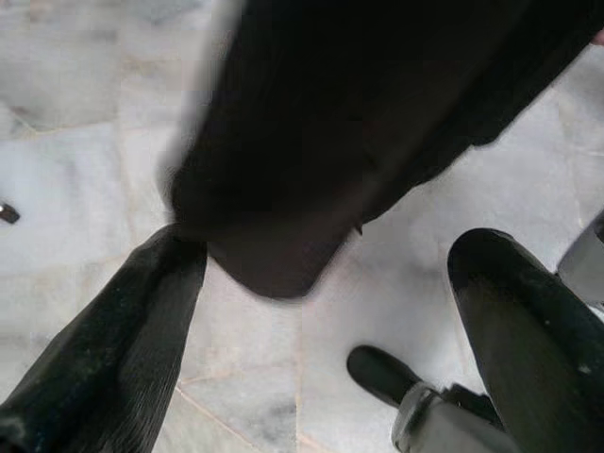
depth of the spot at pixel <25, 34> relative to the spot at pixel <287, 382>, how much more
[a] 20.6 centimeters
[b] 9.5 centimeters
a
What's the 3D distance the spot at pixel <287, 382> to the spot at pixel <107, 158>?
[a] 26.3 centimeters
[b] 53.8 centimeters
b
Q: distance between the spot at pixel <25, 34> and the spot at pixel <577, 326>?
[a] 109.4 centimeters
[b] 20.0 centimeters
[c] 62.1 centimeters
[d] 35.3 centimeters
a
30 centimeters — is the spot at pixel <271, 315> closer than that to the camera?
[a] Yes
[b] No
b
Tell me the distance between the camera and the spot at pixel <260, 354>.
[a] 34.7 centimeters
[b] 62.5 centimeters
b
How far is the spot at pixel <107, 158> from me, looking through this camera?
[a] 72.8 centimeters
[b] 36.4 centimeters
a
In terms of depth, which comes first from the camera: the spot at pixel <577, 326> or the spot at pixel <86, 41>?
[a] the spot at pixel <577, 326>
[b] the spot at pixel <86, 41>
a
